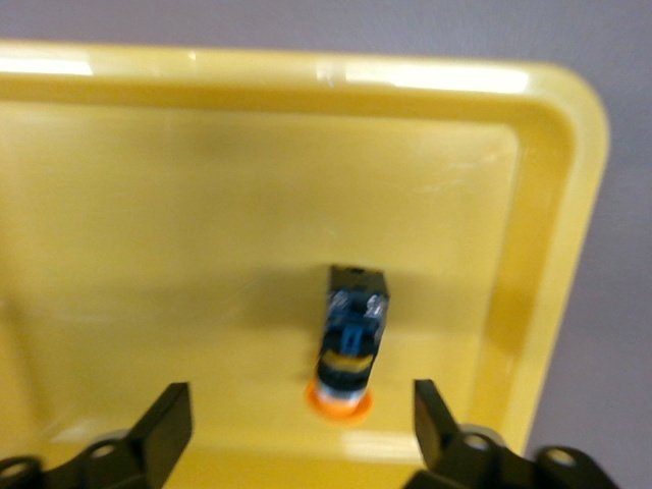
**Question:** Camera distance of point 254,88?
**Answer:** 16.8 cm

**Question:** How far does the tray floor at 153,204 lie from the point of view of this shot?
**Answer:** 20.9 cm

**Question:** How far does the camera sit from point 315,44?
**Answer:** 18.0 cm

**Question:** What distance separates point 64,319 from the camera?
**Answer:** 23.5 cm

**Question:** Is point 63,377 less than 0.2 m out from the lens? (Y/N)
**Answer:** N

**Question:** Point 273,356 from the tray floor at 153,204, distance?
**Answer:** 11.1 cm

